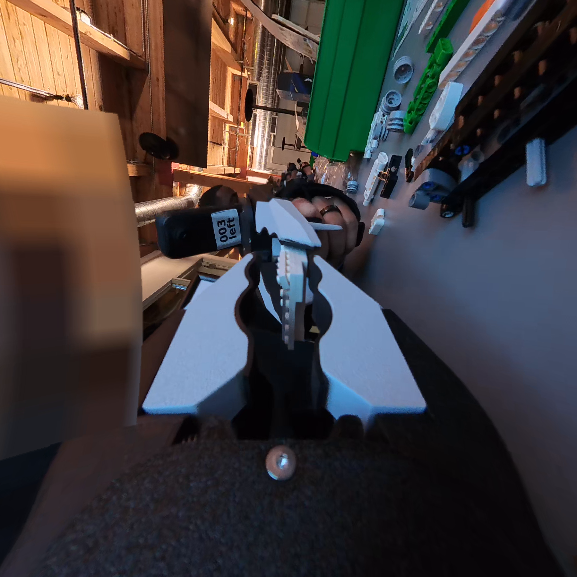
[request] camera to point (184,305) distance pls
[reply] About 70cm
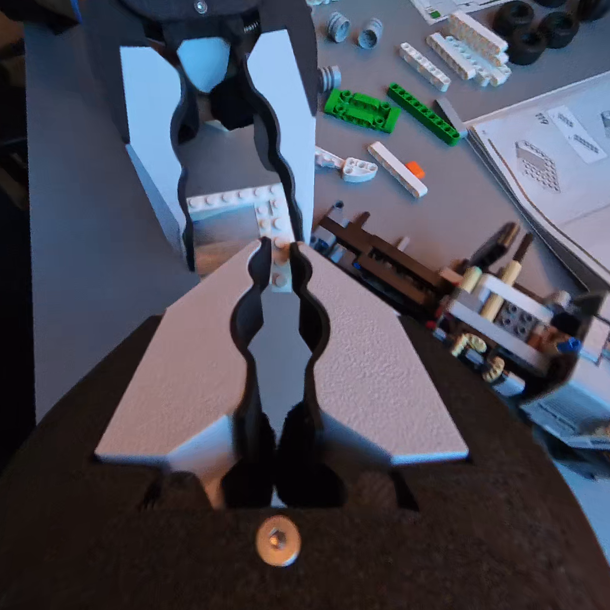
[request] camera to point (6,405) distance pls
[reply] About 22cm
